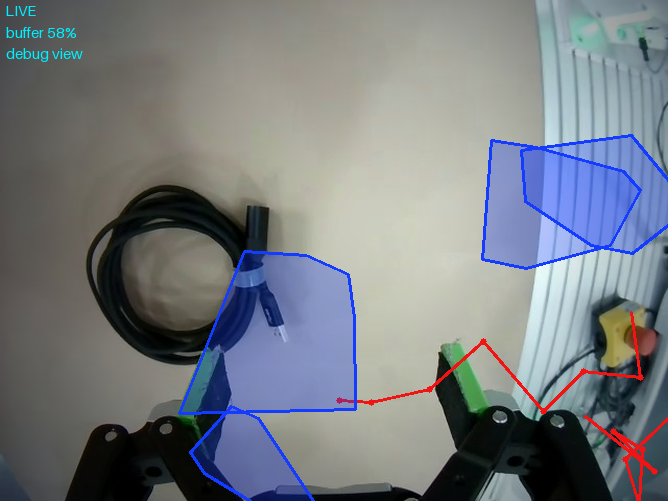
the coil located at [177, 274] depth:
254 mm
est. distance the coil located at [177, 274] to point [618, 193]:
560 mm
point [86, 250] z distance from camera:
242 mm
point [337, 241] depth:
259 mm
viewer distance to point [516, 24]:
224 mm
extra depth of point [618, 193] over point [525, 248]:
155 mm
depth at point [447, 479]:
72 mm
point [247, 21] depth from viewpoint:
211 mm
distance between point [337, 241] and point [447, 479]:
198 mm
